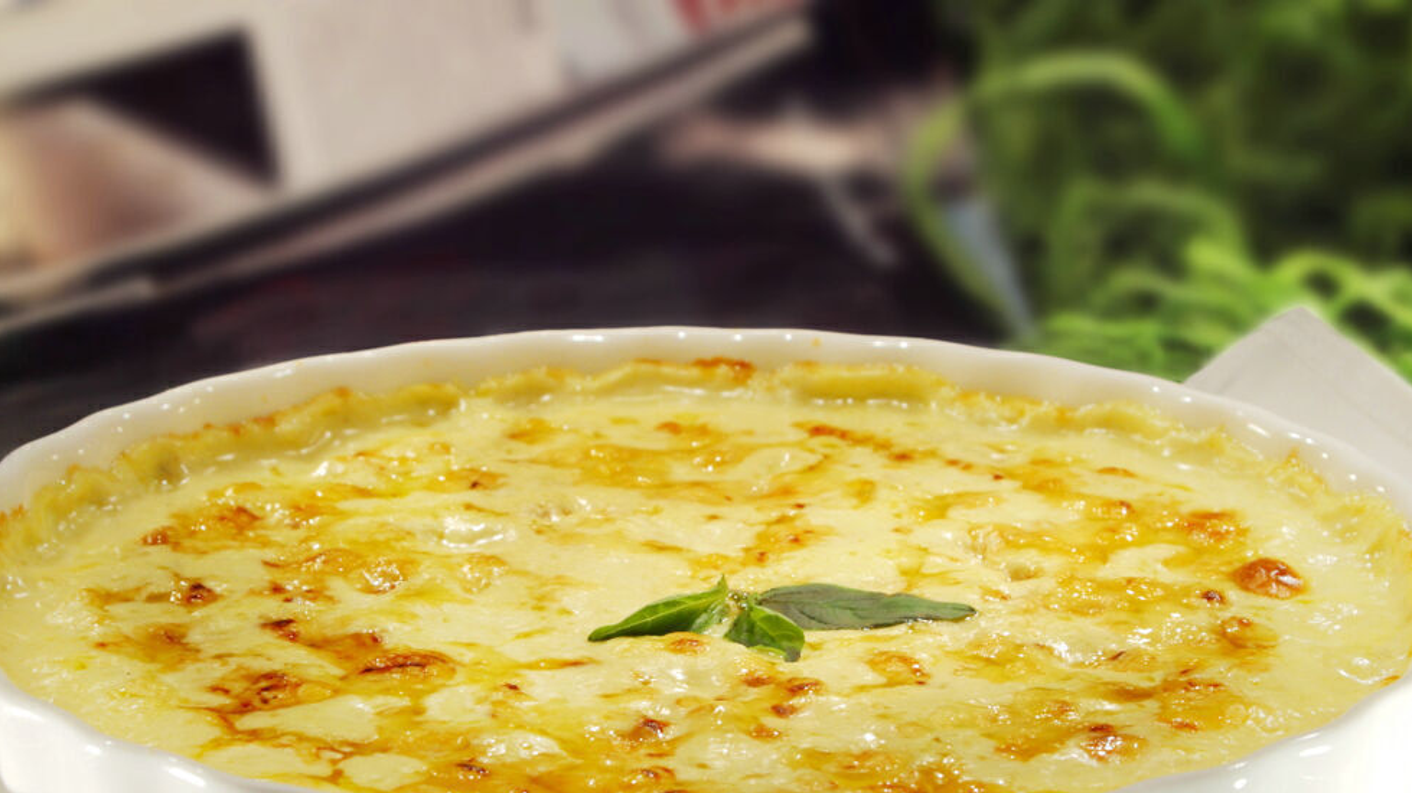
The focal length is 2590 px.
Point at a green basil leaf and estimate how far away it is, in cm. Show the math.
Location: (855, 606)
Endpoints: (759, 601), (975, 612)
Apparent size = √((975 - 759)² + (612 - 601)²) = 216 px
Physical size ≈ 4.3 cm
Distance = focal length × physical size / apparent size = 2590 × 4.3 / 216 = 51.6 cm
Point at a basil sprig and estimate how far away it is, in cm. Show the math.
Location: (779, 613)
Endpoints: (589, 638), (969, 606)
Apparent size = √((969 - 589)² + (638 - 606)²) = 381 px
Physical size ≈ 7.5 cm
Distance = focal length × physical size / apparent size = 2590 × 7.5 / 381 = 51.0 cm
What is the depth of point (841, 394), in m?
0.650
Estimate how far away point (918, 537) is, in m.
0.559
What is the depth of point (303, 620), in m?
0.513
